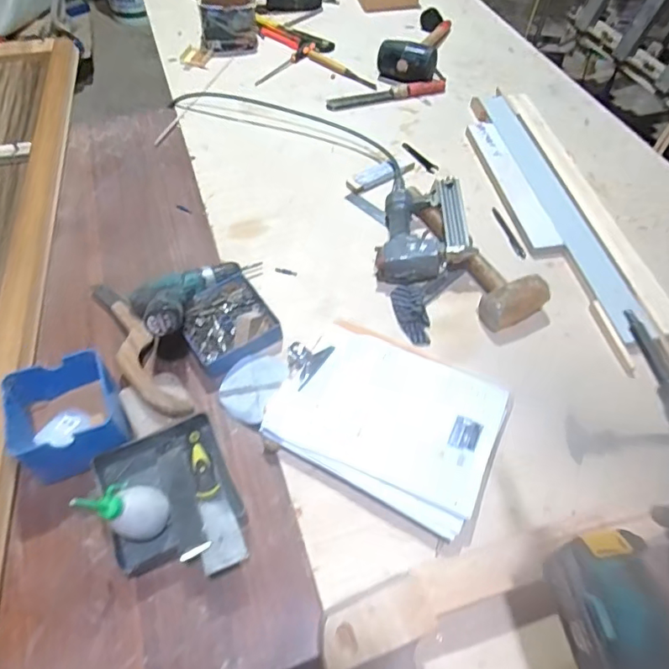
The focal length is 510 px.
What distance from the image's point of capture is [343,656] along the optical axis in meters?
0.475

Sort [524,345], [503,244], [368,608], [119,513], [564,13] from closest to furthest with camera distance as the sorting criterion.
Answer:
[368,608] → [119,513] → [524,345] → [503,244] → [564,13]

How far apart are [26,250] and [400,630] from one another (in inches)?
32.90

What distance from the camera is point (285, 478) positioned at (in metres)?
0.686

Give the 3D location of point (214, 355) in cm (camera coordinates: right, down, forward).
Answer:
(-18.1, 3.1, 77.2)

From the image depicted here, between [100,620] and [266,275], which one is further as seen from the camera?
[266,275]

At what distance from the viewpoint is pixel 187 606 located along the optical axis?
0.606 metres

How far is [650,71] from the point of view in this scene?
191.2cm

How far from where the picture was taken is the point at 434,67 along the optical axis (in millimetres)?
1205

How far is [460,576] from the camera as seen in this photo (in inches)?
22.47

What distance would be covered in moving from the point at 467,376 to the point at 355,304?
21.9 cm

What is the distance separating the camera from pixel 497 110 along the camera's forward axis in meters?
1.127

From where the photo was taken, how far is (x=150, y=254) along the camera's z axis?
0.921 m

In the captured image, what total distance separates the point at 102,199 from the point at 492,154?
78.3cm

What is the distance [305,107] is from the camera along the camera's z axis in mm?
1165

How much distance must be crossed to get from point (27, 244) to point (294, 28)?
90.3 centimetres

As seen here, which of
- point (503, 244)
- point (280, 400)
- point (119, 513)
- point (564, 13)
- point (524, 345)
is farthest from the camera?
point (564, 13)

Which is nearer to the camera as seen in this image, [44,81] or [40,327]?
[40,327]

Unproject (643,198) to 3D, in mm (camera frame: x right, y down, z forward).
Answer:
(597, -263, 988)

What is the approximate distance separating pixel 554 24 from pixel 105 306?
8.196ft

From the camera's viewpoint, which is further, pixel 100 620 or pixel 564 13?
pixel 564 13

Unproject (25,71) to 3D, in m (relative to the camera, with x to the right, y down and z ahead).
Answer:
(-0.743, -0.634, 1.228)

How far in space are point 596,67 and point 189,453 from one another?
2574 millimetres
